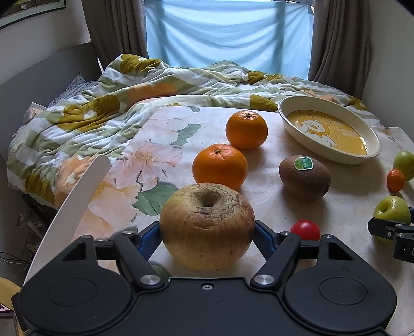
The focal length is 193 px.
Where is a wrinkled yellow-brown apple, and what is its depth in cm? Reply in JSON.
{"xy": [207, 224], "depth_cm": 11.2}
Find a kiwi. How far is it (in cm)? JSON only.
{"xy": [305, 177], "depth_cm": 17.7}
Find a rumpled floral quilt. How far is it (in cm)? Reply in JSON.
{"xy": [116, 103], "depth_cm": 78.9}
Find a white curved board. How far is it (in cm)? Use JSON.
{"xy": [77, 196], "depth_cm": 17.8}
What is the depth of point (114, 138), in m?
0.64
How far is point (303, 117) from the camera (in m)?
0.32
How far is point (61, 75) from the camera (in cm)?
85.6
